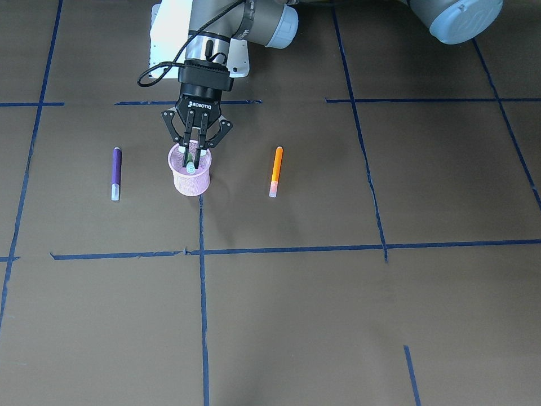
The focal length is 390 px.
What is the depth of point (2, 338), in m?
0.751
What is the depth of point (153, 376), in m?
0.730
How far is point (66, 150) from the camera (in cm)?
92.0
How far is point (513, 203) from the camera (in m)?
0.917
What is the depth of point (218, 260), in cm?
82.7
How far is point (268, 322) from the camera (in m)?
0.781
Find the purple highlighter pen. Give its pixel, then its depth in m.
(116, 166), 0.902 m
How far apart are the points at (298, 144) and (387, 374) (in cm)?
53.9
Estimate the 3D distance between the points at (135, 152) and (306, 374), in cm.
61.3
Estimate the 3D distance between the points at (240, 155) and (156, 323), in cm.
42.5
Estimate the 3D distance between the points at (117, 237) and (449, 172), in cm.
80.0
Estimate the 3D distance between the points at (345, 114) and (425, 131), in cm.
20.5
